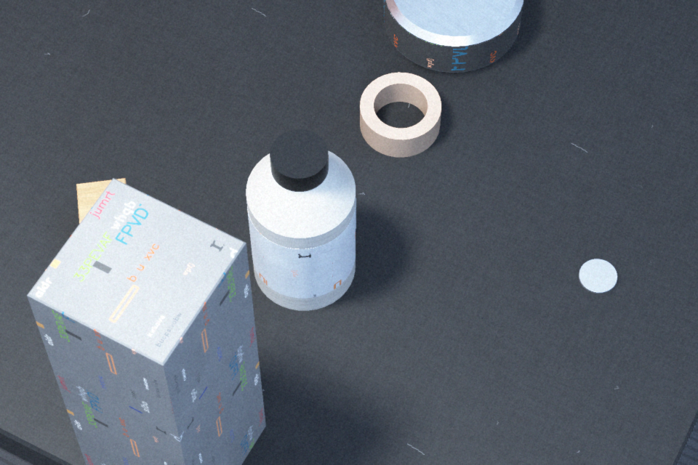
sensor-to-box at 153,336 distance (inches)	28.6
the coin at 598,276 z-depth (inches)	38.0
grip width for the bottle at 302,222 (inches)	2.2
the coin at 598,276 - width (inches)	0.8
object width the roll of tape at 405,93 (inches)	1.8
